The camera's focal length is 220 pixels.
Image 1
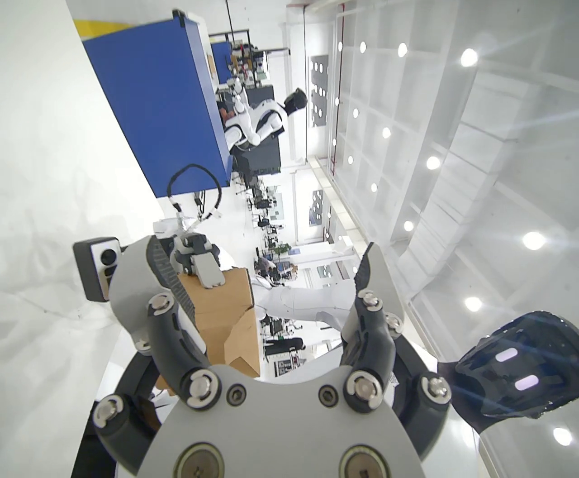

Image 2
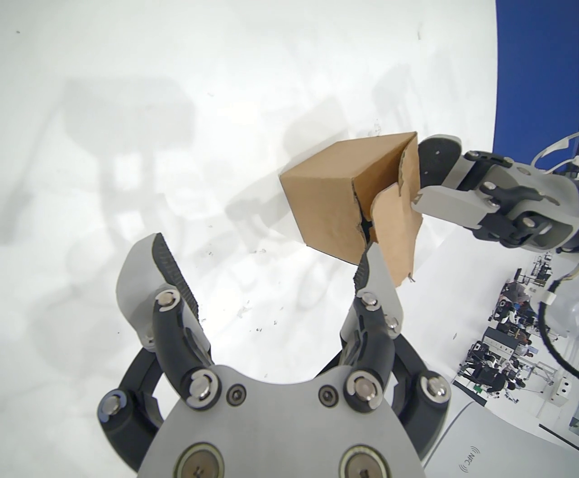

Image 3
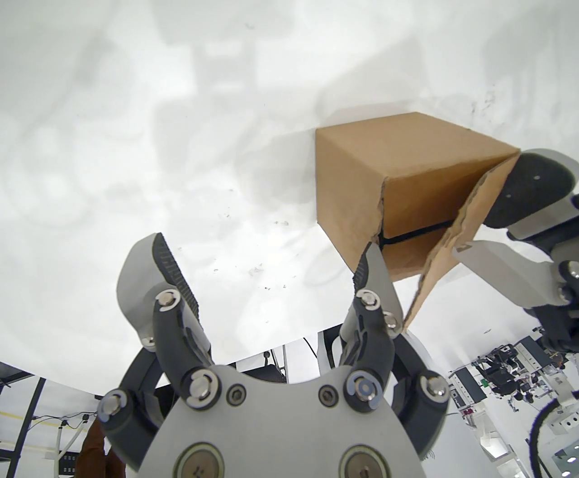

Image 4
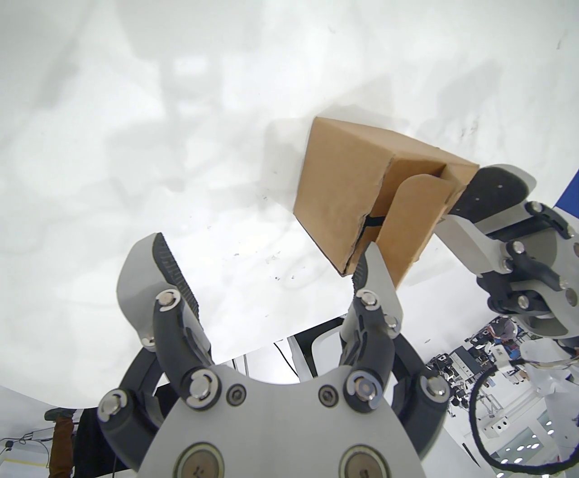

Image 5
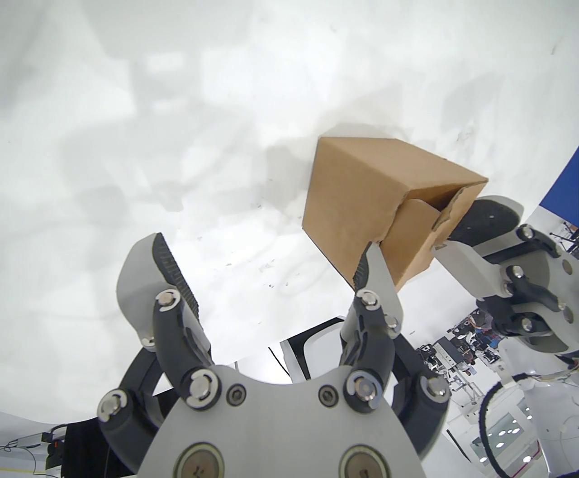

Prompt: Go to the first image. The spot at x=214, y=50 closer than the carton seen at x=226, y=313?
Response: No.

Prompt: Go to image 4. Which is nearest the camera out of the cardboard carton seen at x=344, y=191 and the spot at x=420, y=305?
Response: cardboard carton seen at x=344, y=191

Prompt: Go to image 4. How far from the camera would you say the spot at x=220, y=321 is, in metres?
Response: 0.27

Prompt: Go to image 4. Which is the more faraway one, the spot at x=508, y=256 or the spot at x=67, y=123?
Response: spot at x=508, y=256

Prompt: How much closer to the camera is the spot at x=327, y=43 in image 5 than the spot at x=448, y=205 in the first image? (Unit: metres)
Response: 3.85

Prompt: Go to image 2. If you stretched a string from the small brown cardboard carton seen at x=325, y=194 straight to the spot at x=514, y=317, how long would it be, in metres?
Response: 7.31

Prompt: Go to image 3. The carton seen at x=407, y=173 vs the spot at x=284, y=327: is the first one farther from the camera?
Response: No.

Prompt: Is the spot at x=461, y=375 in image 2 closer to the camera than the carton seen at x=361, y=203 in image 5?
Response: No.

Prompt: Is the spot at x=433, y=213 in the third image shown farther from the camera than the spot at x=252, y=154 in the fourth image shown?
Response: No.

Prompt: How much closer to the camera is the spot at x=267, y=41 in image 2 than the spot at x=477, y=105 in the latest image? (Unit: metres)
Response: 0.03

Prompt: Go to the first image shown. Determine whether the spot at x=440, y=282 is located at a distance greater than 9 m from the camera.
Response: No.

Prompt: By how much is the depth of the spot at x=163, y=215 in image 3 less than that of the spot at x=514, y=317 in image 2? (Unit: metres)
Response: 4.53

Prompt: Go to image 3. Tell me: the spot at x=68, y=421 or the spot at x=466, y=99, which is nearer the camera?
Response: spot at x=466, y=99

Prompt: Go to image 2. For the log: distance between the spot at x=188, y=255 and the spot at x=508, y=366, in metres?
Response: 6.99

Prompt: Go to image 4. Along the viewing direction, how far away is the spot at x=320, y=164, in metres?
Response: 0.16

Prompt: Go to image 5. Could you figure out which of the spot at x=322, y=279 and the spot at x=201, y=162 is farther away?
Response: spot at x=322, y=279

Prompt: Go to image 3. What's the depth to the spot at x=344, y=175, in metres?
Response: 0.13

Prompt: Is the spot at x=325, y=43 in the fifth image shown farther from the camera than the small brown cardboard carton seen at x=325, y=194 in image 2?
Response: No.

